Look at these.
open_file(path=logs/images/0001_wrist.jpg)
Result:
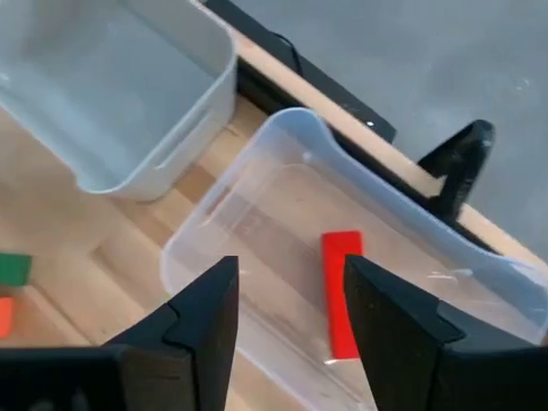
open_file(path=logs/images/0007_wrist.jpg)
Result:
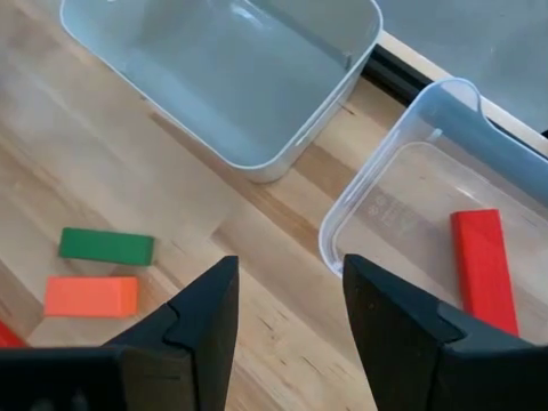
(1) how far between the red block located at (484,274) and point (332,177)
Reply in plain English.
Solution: They're about 129 mm apart.
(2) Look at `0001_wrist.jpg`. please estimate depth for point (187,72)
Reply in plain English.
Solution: The depth is 318 mm.
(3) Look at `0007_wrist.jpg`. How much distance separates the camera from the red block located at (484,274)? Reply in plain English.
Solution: The camera is 264 mm from the red block located at (484,274).
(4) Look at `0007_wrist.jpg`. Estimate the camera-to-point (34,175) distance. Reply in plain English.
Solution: The camera is 323 mm from point (34,175).
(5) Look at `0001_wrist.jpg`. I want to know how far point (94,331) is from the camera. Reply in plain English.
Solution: Close to 284 mm.
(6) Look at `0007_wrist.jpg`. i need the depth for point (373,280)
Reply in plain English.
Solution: I'd estimate 87 mm.
